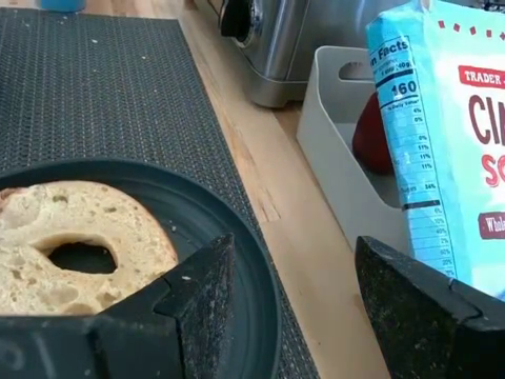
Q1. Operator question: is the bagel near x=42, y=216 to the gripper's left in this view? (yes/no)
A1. yes

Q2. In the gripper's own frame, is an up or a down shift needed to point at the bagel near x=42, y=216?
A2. down

